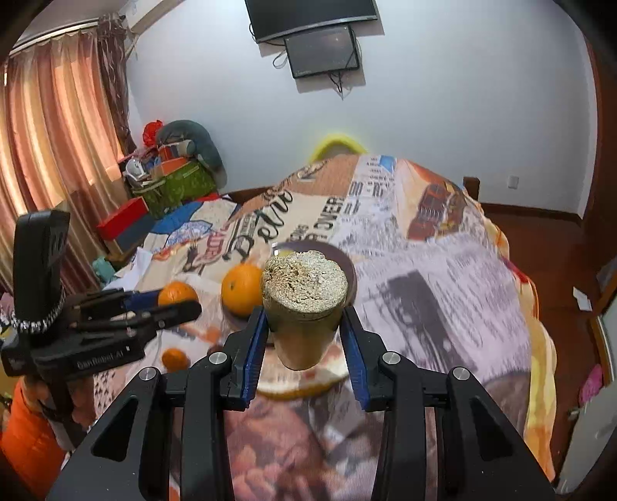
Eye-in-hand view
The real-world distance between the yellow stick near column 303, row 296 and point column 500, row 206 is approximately 1849 mm.
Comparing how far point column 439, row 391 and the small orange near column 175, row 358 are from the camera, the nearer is point column 439, row 391.
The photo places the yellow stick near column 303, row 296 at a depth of 93 mm.
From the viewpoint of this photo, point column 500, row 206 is 1228 mm away.
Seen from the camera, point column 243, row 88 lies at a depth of 1271 mm.
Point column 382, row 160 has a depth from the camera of 637 mm.
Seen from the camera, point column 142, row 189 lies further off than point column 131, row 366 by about 1196 mm.
